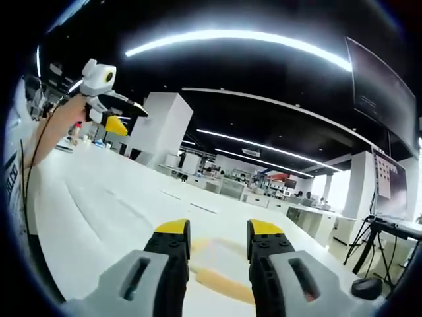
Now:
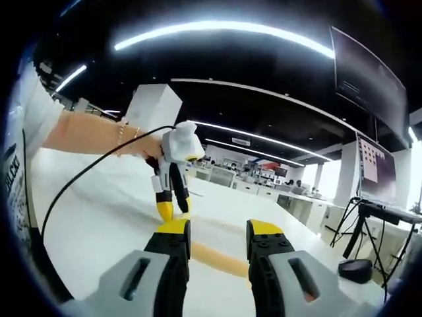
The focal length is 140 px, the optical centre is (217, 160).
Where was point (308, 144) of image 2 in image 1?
[318, 155]
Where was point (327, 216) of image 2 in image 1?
[335, 228]
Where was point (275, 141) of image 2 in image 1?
[286, 152]
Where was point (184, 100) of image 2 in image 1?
[195, 110]
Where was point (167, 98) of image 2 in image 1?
[177, 107]
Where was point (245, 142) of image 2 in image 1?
[255, 153]
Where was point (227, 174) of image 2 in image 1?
[236, 186]
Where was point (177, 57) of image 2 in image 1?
[188, 66]
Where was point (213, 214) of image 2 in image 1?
[228, 235]
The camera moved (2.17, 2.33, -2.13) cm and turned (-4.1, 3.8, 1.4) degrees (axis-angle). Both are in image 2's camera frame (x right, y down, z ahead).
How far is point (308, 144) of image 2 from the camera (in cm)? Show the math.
In image 1: (318, 155)
Lens distortion: too large to triangulate
Depth ≈ 445.1 cm
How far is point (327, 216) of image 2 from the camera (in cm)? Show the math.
In image 1: (335, 228)
Lens distortion: too large to triangulate
Depth ≈ 297.1 cm
